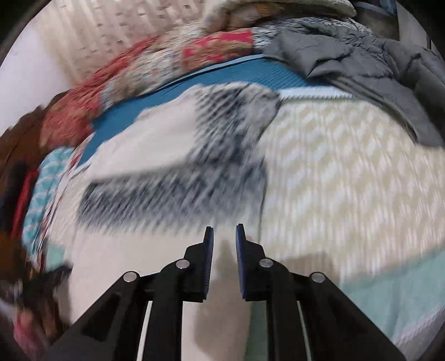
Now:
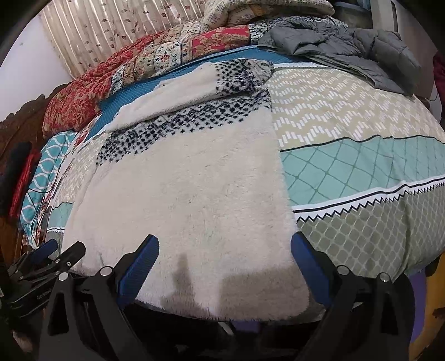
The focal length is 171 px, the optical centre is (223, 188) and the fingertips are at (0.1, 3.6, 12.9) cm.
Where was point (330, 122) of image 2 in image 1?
[345, 243]
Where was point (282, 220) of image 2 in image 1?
out of view
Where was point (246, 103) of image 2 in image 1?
[227, 185]
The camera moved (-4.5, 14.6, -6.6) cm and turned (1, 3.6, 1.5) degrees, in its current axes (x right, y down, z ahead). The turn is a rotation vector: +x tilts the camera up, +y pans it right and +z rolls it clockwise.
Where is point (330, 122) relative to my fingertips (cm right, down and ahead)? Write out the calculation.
In image 1: (345, 243)
Lens distortion: too large to triangulate
Depth by eye ≈ 19.7 cm
Right of the camera ≈ 15.4 cm
Down from the camera ≈ -9.5 cm
From the fingertips = (right, down, depth) − fingertips = (15.4, -9.5, 19.7) − (0.1, 3.6, 12.9) = (15.3, -13.1, 6.8) cm
Would the fingertips close on that exact spot? no
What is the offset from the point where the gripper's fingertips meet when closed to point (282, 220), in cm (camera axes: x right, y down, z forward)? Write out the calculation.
In image 1: out of view, so can't triangulate
Depth by eye ≈ 13.3 cm
Right of the camera ≈ 4.9 cm
Down from the camera ≈ 2.7 cm
From the fingertips = (right, down, depth) − fingertips = (4.9, 2.7, 13.3) − (0.1, 3.6, 12.9) = (4.8, -0.9, 0.4) cm
Would the fingertips close on that exact spot? maybe
